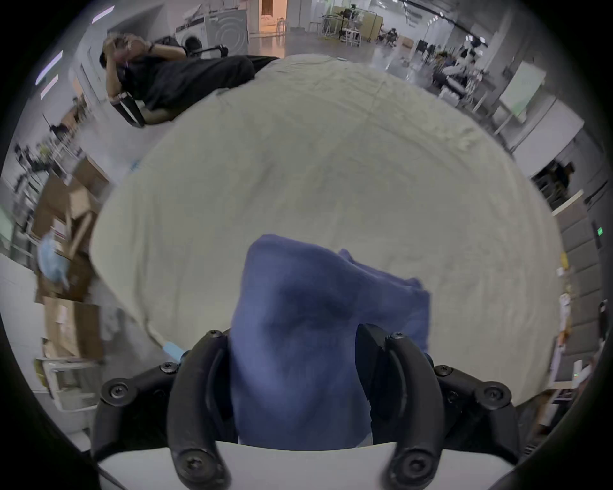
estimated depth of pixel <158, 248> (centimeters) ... 20.9
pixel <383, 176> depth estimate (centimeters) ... 28.1
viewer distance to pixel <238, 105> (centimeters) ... 33.5
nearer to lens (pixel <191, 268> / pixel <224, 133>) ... pixel <191, 268>
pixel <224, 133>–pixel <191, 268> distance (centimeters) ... 26.7
